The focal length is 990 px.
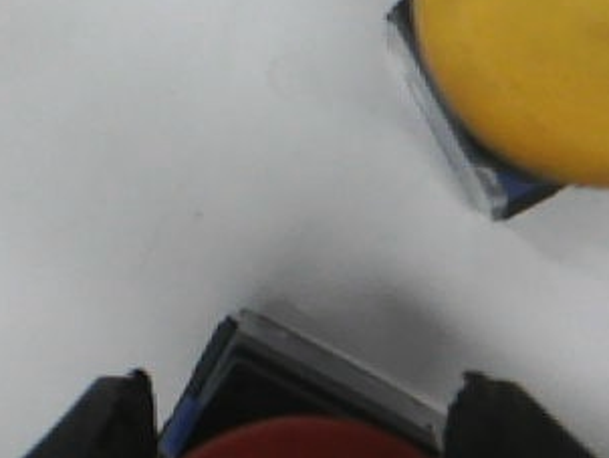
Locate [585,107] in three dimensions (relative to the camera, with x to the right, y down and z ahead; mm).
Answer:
(26, -11, 91)

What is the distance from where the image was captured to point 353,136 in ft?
0.550

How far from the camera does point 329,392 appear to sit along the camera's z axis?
13.7cm

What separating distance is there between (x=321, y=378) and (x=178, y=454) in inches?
0.89

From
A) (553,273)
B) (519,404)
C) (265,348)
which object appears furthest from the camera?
(553,273)

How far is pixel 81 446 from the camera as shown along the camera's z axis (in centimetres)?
10.2

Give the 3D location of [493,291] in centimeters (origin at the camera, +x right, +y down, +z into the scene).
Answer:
(3.2, 1.1, 16.7)

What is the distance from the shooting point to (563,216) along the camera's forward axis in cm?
16.6

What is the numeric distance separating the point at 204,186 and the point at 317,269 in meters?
0.024

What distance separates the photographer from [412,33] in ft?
0.465

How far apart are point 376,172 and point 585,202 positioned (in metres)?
0.035

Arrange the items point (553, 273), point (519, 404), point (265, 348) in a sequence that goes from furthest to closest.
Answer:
point (553, 273) → point (265, 348) → point (519, 404)

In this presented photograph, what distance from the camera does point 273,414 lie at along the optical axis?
0.442ft

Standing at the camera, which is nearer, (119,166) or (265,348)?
(265,348)

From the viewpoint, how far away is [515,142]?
0.093m

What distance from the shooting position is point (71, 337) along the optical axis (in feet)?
0.560

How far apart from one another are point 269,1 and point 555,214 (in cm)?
6.0

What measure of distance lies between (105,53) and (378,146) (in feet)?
0.162

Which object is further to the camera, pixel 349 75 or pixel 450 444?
pixel 349 75

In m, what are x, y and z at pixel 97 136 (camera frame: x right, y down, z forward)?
(-0.036, -0.016, 0.170)

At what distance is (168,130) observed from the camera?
6.66 inches

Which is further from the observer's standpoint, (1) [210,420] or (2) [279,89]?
(2) [279,89]
